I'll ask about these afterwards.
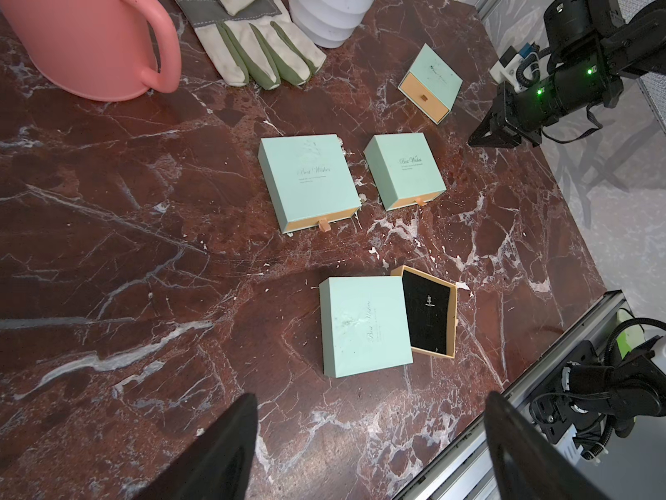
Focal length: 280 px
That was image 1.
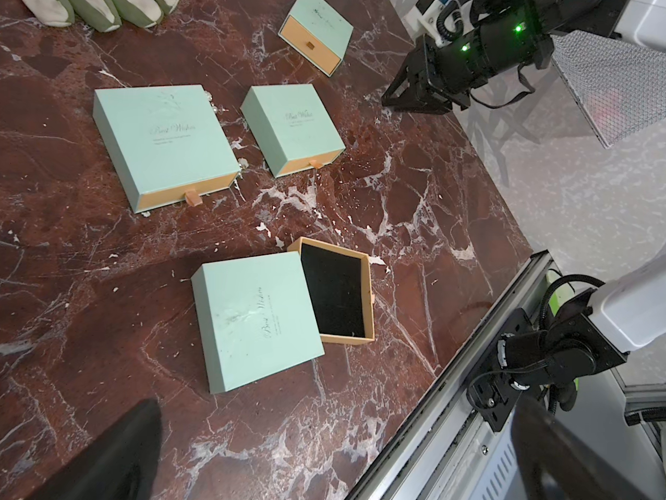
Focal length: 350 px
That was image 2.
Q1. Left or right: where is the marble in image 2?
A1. left

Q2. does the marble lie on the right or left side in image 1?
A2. left

